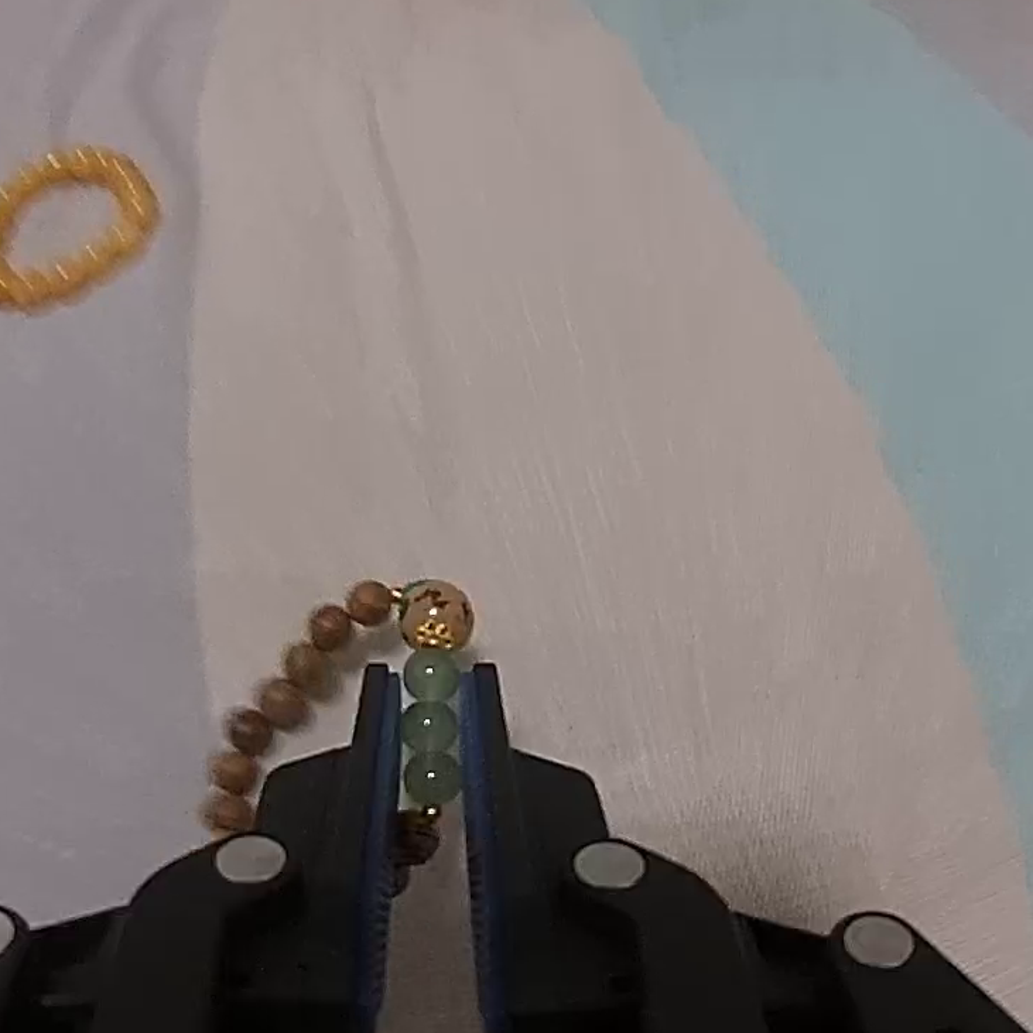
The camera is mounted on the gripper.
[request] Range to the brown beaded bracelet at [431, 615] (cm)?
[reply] 13.2 cm
